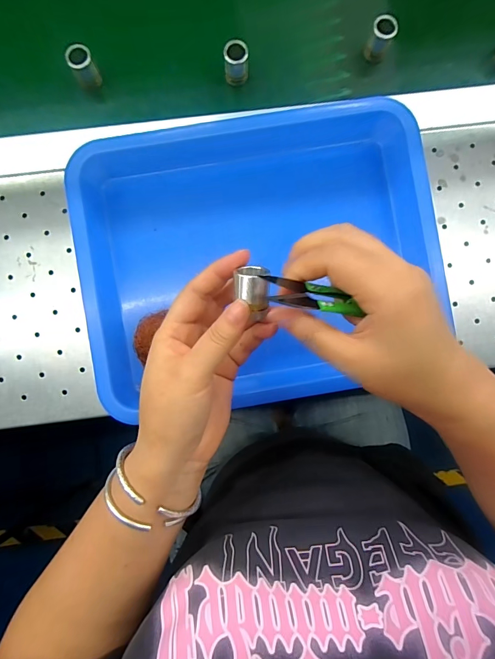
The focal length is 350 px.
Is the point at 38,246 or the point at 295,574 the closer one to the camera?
the point at 295,574

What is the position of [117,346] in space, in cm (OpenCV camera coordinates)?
(-12.1, 1.6, 32.1)

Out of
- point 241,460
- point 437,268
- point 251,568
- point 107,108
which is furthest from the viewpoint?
point 241,460

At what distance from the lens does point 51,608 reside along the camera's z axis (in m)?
0.245

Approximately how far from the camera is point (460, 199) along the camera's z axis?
0.350 m

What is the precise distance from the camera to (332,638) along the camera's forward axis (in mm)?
184

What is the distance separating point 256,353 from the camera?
342 mm

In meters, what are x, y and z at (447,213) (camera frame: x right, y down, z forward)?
(0.202, -0.117, 0.349)

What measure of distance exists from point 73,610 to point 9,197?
1.175 feet

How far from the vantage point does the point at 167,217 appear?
34.0 centimetres

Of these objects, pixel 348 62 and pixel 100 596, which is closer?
pixel 100 596

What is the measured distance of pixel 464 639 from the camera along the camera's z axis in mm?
168

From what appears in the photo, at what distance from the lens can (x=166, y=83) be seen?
0.358m

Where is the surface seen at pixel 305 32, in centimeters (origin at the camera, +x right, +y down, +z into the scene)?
(6.1, -31.4, 36.6)

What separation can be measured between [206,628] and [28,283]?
1.045 ft

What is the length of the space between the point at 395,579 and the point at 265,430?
0.336m

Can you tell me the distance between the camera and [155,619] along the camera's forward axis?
207 mm

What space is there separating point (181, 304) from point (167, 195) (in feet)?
0.535

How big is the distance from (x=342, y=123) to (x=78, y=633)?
46.0 cm

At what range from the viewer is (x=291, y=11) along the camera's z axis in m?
0.367

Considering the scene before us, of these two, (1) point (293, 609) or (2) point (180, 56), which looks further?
(2) point (180, 56)

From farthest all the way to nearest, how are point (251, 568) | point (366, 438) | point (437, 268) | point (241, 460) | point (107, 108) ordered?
1. point (366, 438)
2. point (241, 460)
3. point (107, 108)
4. point (437, 268)
5. point (251, 568)

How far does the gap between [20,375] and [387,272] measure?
13.43 inches
